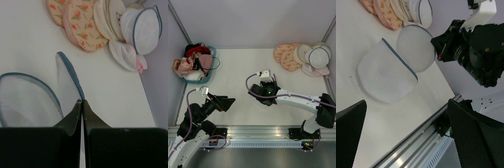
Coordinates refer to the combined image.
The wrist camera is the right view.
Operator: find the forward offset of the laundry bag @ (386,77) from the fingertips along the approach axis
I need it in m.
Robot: 0.173m.
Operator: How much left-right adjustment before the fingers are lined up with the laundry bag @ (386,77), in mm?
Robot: Left 55mm.
